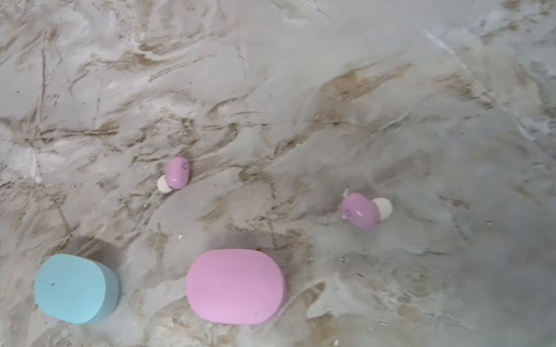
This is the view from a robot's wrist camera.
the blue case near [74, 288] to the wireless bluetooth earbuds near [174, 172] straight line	10.0 cm
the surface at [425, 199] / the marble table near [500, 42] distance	10.2 cm
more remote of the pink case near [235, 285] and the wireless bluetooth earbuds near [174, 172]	the wireless bluetooth earbuds
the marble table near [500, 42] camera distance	28.4 cm
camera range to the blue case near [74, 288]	25.1 cm
